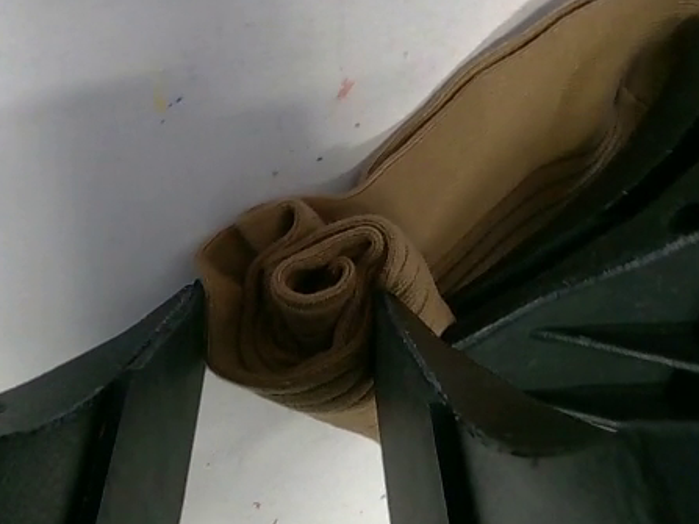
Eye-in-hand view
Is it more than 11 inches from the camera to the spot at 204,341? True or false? False
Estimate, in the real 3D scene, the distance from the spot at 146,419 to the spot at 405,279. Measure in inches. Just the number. 2.9
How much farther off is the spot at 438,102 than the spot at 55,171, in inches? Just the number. 1.9
